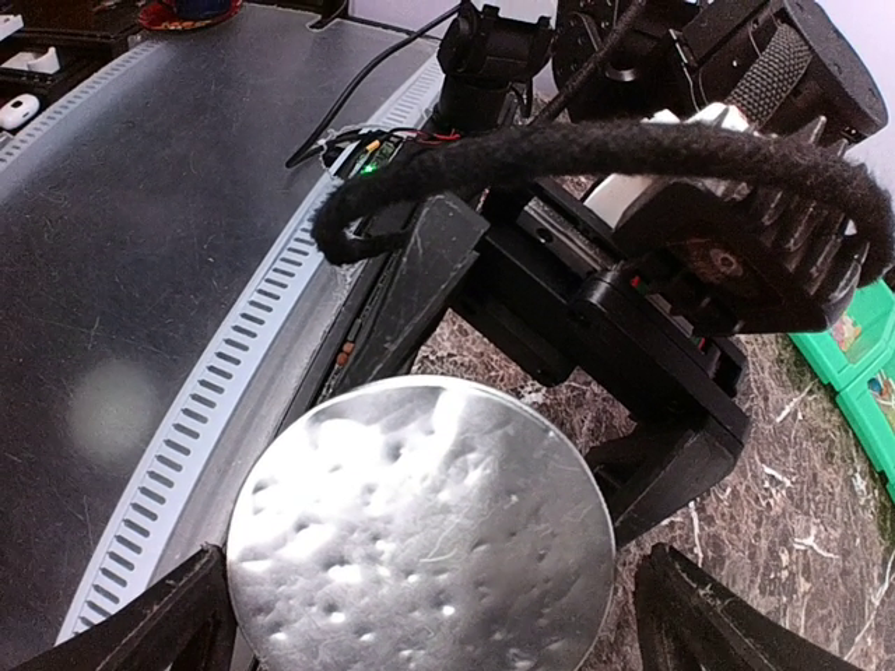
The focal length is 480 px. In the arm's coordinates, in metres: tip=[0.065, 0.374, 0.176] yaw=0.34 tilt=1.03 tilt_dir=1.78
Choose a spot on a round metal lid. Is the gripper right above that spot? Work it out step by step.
Round metal lid: at (421, 527)
Going straight down, the gripper lands at: (436, 579)
Offset right in the image ≈ -0.005 m
Offset up in the image ≈ 0.009 m
Image right, in the arm's axes = (cos(yaw), sin(yaw)) = (cos(0.34), sin(0.34)) = (0.943, 0.333)
Image up, in the arm's axes = (-sin(yaw), cos(yaw)) = (-0.333, 0.943)
Move = offset right × image right + offset up × image up = -0.005 × (0.943, 0.333) + 0.009 × (-0.333, 0.943) = (-0.008, 0.007) m
New position = tip + move = (0.065, 0.374) + (-0.008, 0.007) = (0.057, 0.381) m
Length of the move = √((-0.008)² + 0.007²) = 0.011 m
Lined up (within 0.02 m)? 0.011 < 0.02, so yes
